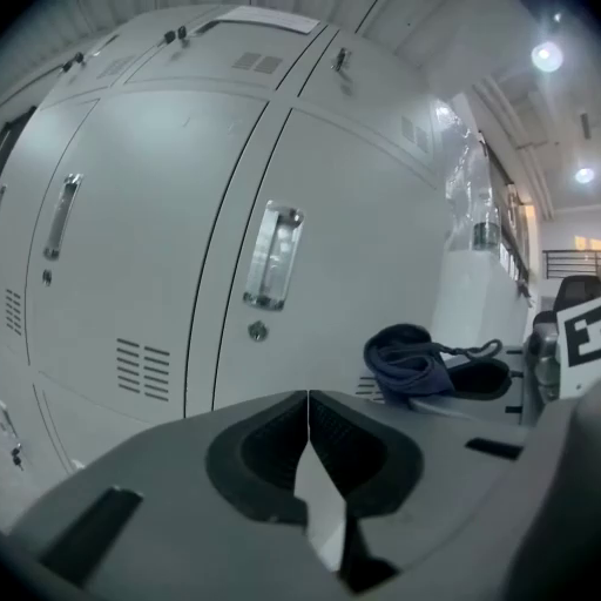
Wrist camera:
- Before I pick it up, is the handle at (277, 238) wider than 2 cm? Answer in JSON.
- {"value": true}
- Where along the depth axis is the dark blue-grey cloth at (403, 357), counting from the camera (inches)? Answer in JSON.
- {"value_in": 5.6}
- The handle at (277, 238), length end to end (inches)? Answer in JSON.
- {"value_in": 4.3}
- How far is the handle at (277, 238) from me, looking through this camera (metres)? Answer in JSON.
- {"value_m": 0.174}
